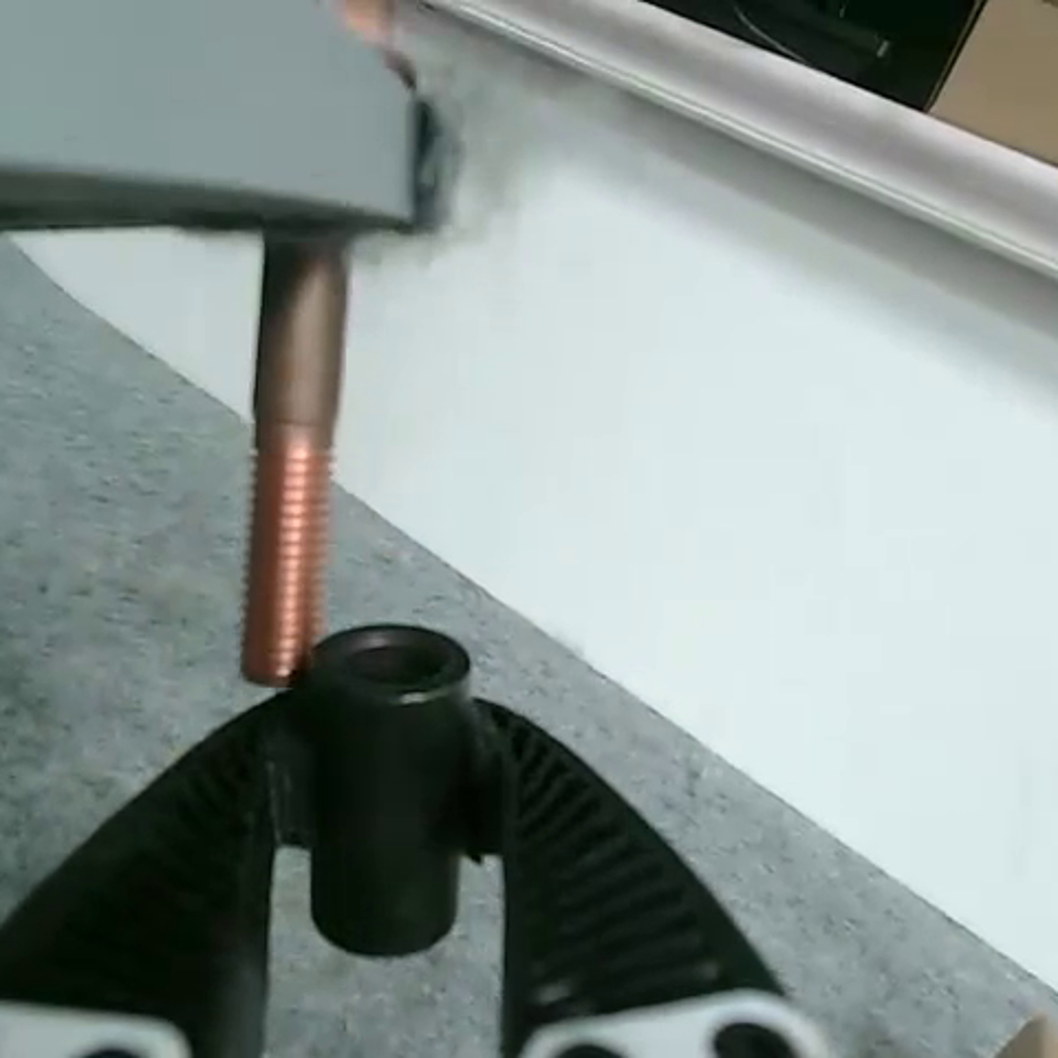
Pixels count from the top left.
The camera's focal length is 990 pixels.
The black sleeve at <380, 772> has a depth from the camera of 11.0 cm.
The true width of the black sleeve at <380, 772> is 2.2 cm.
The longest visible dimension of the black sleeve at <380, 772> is 3.9 cm.
